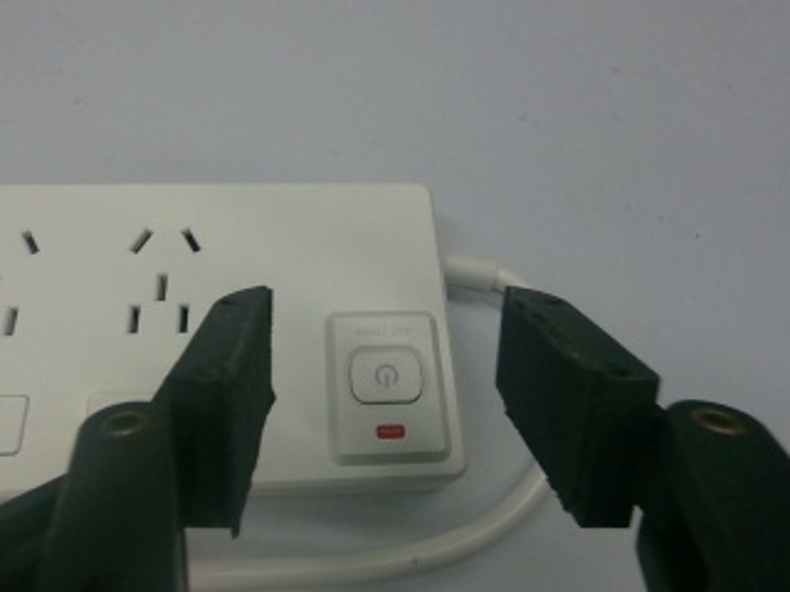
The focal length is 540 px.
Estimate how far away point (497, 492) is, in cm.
15.3
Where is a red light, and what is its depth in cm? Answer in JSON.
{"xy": [388, 432], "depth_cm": 13.1}
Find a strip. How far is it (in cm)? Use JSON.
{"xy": [122, 307], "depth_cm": 14.2}
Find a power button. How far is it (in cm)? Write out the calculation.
Location: (383, 371)
Edge pixels: (349, 377), (420, 377)
Size in the image = 420 - 349 = 71 px
Physical size ≈ 1.8 cm
Depth = focal length * physical size / size in the image = 540 * 1.8 / 71 = 13.7 cm
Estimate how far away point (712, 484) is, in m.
0.06
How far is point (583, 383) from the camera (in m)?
0.07
